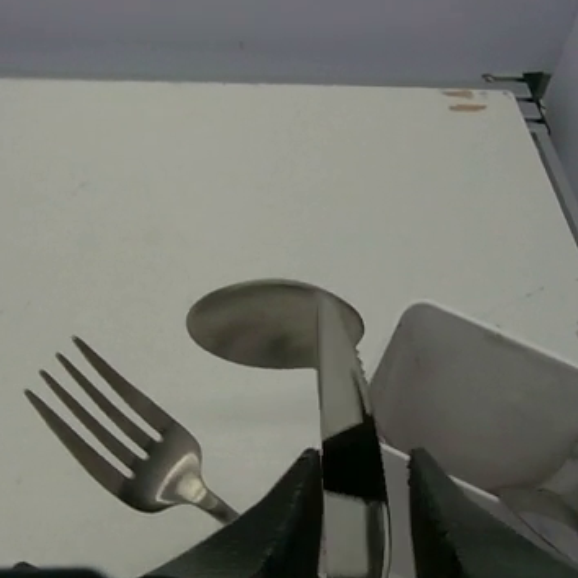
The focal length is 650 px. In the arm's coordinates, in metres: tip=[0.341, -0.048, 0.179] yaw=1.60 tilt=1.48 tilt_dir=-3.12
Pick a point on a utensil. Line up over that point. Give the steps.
Utensil: at (356, 531)
Where the gripper would land: (366, 451)
Error right in the picture ≈ -0.003 m
Error up in the picture ≈ -0.024 m
Picture right, in the arm's axes = (cos(yaw), sin(yaw)) = (cos(1.60), sin(1.60)) = (-0.029, 1.000)
Picture up, in the arm's axes = (-sin(yaw), cos(yaw)) = (-1.000, -0.029)
Move = error right × picture right + error up × picture up = -0.003 × (-0.029, 1.000) + (-0.024) × (-1.000, -0.029) = (0.024, -0.002) m
Goal = tip + move = (0.341, -0.048) + (0.024, -0.002) = (0.365, -0.050) m
Length of the move = √(0.024² + (-0.002)²) = 0.024 m
Lined up already (within 0.02 m)? 0.024 ≥ 0.02, so no
